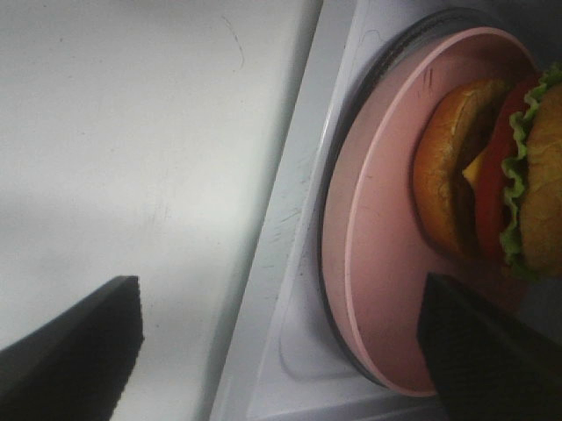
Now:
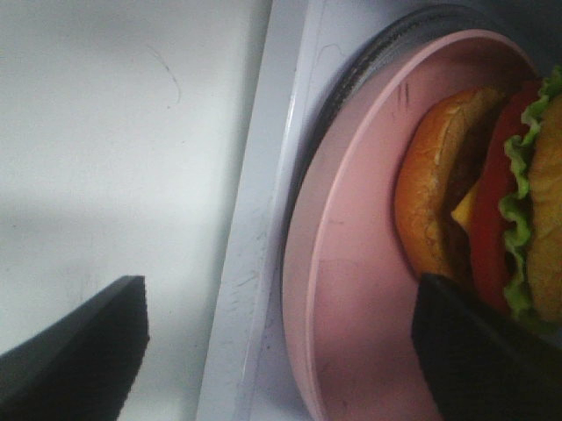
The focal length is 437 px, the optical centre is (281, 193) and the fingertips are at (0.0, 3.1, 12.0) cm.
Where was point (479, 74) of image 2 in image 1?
[491, 67]
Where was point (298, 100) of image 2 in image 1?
[344, 71]
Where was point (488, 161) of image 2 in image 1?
[495, 131]
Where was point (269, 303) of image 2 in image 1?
[307, 236]
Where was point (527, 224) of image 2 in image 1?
[522, 181]
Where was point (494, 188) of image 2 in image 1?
[499, 151]
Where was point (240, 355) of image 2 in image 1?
[279, 275]
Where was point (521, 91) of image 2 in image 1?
[524, 80]
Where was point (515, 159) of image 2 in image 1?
[517, 129]
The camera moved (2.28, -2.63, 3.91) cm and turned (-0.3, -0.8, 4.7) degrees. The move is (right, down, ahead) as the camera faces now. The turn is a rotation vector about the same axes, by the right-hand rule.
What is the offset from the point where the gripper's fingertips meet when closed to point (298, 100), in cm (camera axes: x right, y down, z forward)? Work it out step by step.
In image 1: (344, 71)
Lens distortion: small
Without the rotation = (344, 71) rotated by (0.3, 0.8, -4.7) degrees = (340, 63)
Shift in x = 340 - 298 = 42 px
Pixels from centre = 340 - 281 = 59 px
Depth = (focal length * move right - pixels from centre * move ahead) / shift = (437 * 2.28 - 59 * 3.91) / 42 = (996.36 - 230.69) / 42 = 765.67 / 42 = 18.2 cm
Right of the camera = (x - centre x) * depth / focal length = (298 - 281) * 18.2 / 437 = 0.7 cm
Down from the camera = (y - centre y) * depth / focal length = (100 - 193) * 18.2 / 437 = -3.9 cm
Offset = (right, down, depth) - fingertips = (0.7, -3.9, 18.2) - (0.0, 3.1, 12.0) = (0.7, -7.0, 6.2) cm
Would the fingertips close on that exact spot? no
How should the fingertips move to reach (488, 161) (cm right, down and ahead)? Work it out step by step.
In image 1: (495, 131)
Lens distortion: small
Without the rotation = (495, 131) rotated by (0.3, 0.8, -4.7) degrees = (497, 111)
Shift in y = 111 - 161 = -50 px
Pixels from centre = 111 - 193 = -82 px
Depth = (focal length * move down - pixels from centre * move ahead) / shift = (437 * (-2.63) - (-82) * 3.91) / (-50) = (-1149.31 - (-320.62)) / (-50) = -828.69 / (-50) = 16.6 cm
Right of the camera = (x - centre x) * depth / focal length = (488 - 281) * 16.6 / 437 = 7.9 cm
Down from the camera = (y - centre y) * depth / focal length = (161 - 193) * 16.6 / 437 = -1.2 cm
Offset = (right, down, depth) - fingertips = (7.9, -1.2, 16.6) - (0.0, 3.1, 12.0) = (7.9, -4.3, 4.6) cm
Would the fingertips close on that exact spot? no
